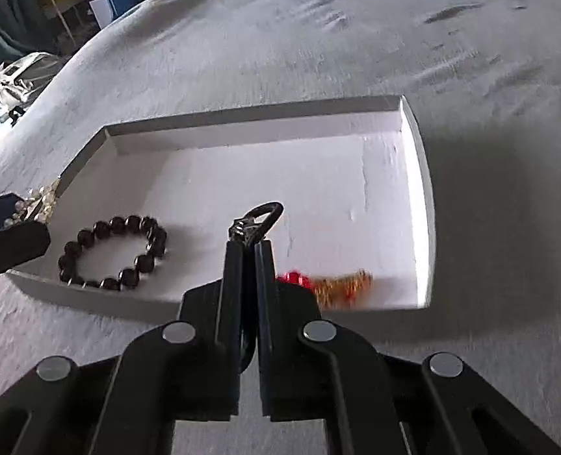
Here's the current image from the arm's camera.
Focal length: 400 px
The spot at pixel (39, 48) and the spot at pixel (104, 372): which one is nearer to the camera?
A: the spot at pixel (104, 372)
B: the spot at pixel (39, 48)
A

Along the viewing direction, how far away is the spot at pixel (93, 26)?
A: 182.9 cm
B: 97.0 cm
A

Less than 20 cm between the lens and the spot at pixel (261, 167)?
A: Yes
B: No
B

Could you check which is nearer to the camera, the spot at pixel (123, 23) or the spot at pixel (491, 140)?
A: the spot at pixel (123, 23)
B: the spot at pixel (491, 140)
B

